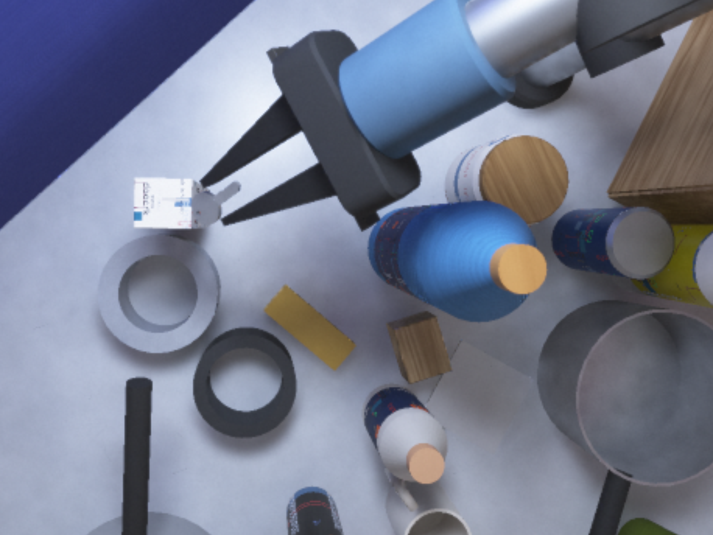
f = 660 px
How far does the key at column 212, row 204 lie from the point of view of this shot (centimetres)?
~46.3 cm

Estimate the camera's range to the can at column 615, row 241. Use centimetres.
~61.7 cm

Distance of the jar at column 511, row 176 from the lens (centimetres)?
~60.1 cm

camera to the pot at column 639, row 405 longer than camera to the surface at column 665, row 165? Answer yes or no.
yes

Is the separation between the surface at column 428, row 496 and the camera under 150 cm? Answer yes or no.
yes

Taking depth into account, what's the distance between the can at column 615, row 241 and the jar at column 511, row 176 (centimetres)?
~11.3 cm

